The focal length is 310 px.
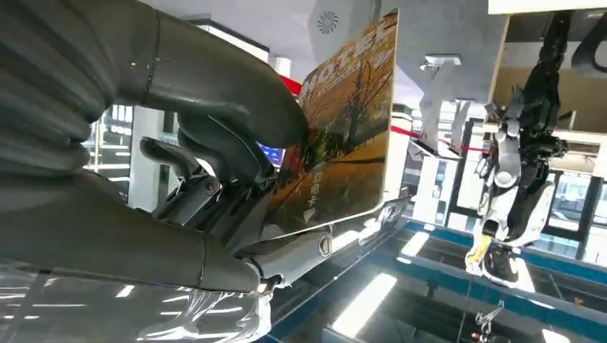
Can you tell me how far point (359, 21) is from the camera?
48.87 inches

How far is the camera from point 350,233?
4.487 m
